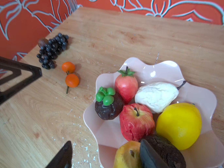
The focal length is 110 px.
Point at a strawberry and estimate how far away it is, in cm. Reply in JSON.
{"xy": [126, 86], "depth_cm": 24.1}
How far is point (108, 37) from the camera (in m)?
0.464
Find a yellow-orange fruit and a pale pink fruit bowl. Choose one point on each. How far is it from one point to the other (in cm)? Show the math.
Yellow-orange fruit: at (126, 163), depth ≈ 8.5 cm
Pale pink fruit bowl: at (165, 64), depth ≈ 26.5 cm
Gap in the image plane ≈ 16.1 cm
Depth gap = 26.5 − 8.5 = 18.0 cm
Straight-line distance = √(gap in the image plane² + depth gap²) = √(16.1² + 18.0²) = 24.1 cm
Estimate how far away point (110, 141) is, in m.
0.232
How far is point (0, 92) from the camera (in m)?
0.144
